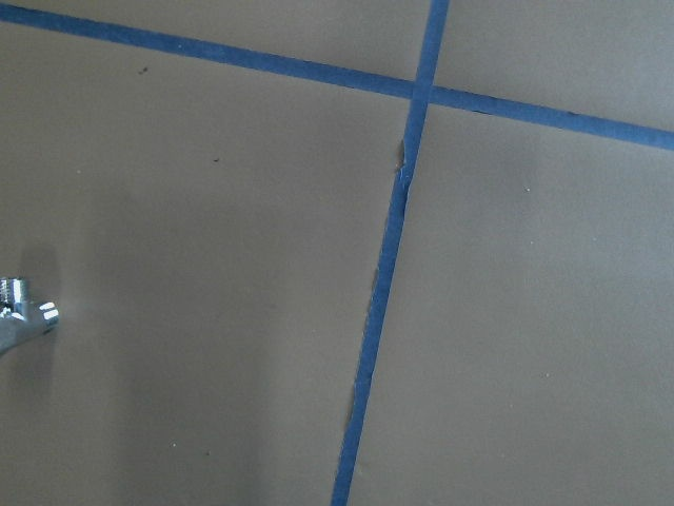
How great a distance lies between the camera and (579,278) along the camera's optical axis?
29.4 cm

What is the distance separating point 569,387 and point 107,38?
34.3 centimetres

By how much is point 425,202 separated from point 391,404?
0.124m

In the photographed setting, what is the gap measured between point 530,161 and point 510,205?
0.091 ft

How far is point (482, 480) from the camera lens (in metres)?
0.303

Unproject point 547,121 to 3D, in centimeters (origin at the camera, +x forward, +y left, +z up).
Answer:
(28.5, -12.2, 7.6)

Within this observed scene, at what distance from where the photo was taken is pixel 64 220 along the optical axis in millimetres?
286

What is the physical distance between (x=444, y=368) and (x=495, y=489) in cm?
8.5

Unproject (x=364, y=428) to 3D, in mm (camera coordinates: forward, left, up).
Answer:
(300, -16, -109)

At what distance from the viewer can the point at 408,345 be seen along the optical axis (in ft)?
0.970

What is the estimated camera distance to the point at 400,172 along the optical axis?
0.287 metres

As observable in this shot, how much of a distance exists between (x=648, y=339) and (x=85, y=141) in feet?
1.171

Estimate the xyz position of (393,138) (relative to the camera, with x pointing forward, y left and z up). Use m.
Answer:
(0.285, -0.032, 0.066)

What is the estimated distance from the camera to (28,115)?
0.281 m

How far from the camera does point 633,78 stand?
0.284 metres

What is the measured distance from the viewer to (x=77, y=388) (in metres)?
0.295

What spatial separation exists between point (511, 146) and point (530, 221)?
0.046 m

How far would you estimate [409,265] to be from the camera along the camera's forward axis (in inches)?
11.48
